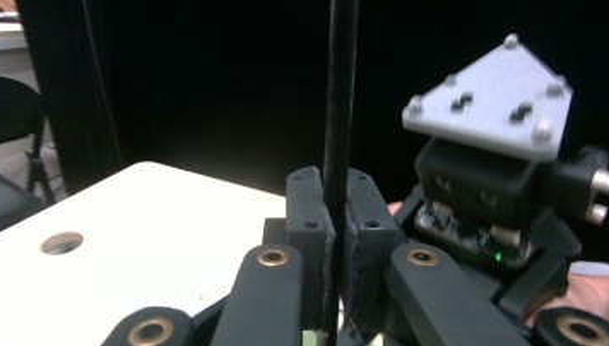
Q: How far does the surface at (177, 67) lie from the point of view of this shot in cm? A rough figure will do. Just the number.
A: 136
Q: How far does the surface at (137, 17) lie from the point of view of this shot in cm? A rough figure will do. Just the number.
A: 134
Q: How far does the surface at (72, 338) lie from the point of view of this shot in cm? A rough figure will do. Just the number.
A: 34
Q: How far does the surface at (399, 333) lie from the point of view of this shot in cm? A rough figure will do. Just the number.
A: 7
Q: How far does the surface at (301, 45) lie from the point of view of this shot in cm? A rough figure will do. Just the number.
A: 116
